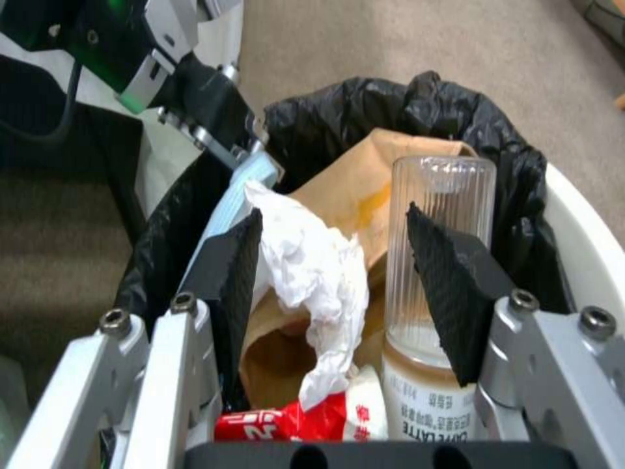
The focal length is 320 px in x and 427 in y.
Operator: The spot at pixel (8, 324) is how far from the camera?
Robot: 48.2 centimeters
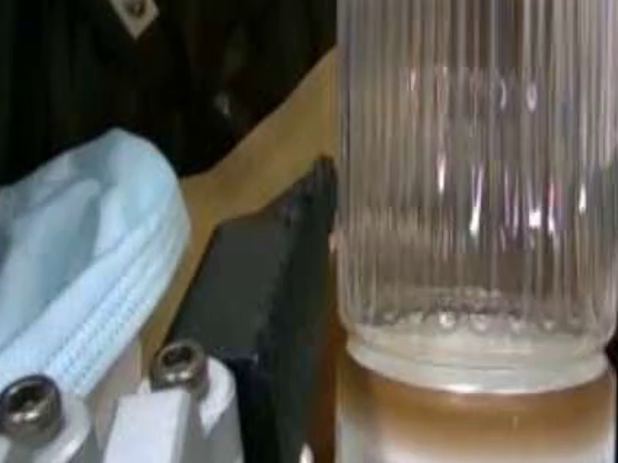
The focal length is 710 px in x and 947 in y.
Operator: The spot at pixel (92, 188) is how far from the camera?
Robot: 17.7 centimeters
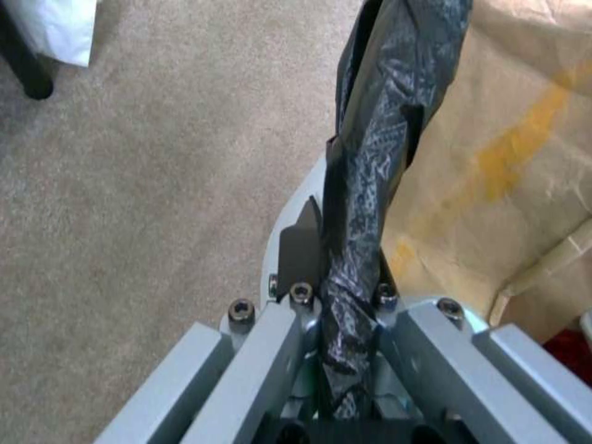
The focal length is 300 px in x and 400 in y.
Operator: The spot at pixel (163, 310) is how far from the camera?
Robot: 35.6 centimeters
